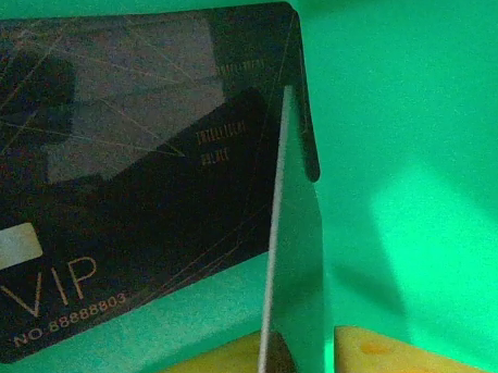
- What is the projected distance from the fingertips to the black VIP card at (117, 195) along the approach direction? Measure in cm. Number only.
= 2.4
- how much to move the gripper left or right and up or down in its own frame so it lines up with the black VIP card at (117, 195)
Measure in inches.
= left 1.8, up 1.0
